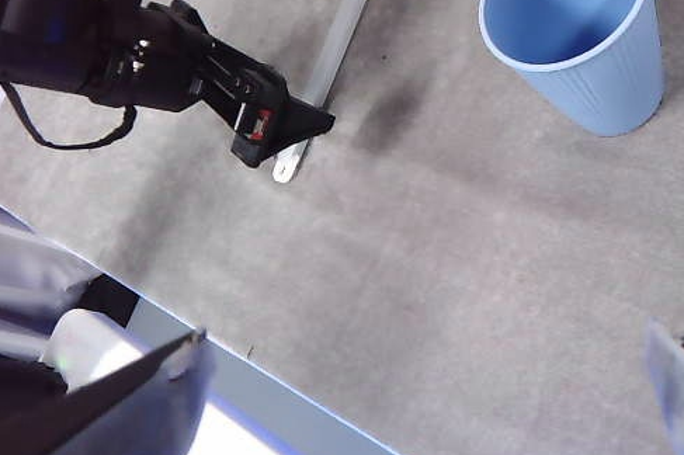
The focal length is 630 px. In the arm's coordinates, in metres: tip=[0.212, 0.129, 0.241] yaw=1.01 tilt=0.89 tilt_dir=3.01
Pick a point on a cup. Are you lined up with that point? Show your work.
Cup: at (568, 11)
Where the gripper would land if it went straight down: (640, 440)
Offset right in the image ~ -0.001 m
Offset up in the image ~ 0.229 m
Image right, in the arm's axes = (cos(yaw), sin(yaw)) = (cos(1.01), sin(1.01)) = (0.532, 0.847)
Image up, in the arm's axes = (-sin(yaw), cos(yaw)) = (-0.847, 0.532)
Move = offset right * image right + offset up * image up = -0.001 * (0.532, 0.847) + 0.229 * (-0.847, 0.532) = (-0.194, 0.121) m
New position = tip + move = (0.212, 0.129) + (-0.194, 0.121) = (0.018, 0.250) m
Length of the move = sqrt((-0.194)**2 + 0.121**2) = 0.229 m
Lined up (within 0.02 m)? 0.229 >= 0.02, so no
